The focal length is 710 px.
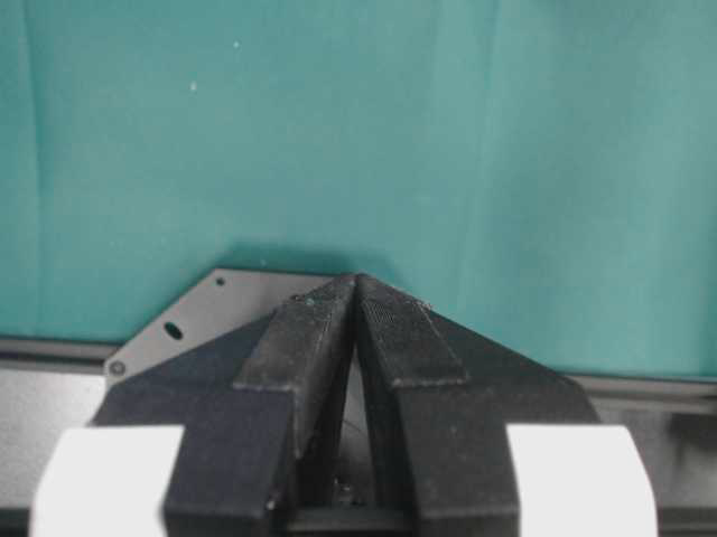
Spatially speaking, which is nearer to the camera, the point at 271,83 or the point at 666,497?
the point at 271,83

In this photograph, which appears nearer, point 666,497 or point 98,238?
point 98,238

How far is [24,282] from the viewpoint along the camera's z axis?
1.320 feet

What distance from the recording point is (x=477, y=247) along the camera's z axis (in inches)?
16.00

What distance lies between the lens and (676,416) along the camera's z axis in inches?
17.35

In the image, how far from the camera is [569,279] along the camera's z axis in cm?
41.3

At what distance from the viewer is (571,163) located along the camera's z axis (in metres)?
0.394

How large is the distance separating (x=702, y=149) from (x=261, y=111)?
24.4 cm

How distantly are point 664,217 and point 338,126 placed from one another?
0.193m

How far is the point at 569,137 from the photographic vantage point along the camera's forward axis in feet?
1.280

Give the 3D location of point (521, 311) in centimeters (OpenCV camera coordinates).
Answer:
(10.3, 2.9, 41.8)

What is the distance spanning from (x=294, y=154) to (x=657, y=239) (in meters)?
0.213

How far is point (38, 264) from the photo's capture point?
1.311ft

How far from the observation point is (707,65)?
0.382 metres

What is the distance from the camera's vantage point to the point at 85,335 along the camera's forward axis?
1.353 ft

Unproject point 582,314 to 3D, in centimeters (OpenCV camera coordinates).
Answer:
(13.9, 3.1, 42.0)

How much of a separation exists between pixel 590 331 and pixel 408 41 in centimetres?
20.0

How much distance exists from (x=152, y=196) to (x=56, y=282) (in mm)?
76

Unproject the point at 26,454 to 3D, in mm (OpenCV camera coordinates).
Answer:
(-196, 118, 435)

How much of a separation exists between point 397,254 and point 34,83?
215 mm
